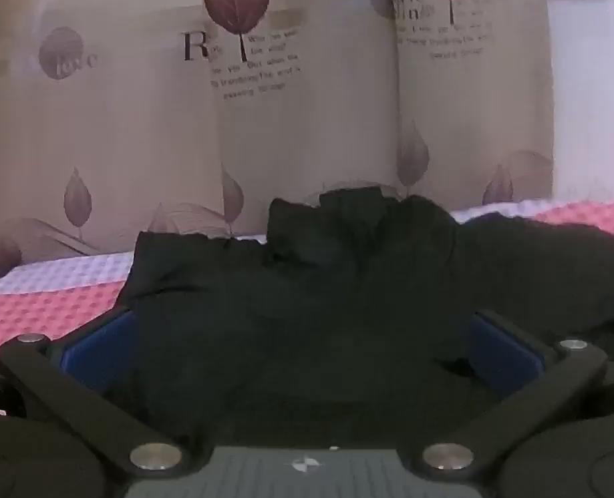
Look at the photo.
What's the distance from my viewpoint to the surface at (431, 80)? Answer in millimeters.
554 mm
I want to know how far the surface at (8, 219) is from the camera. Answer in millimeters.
648 mm
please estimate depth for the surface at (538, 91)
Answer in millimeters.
553 mm
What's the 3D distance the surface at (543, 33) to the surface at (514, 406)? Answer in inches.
23.3 in
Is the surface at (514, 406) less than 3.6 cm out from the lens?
No
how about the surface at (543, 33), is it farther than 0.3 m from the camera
Yes
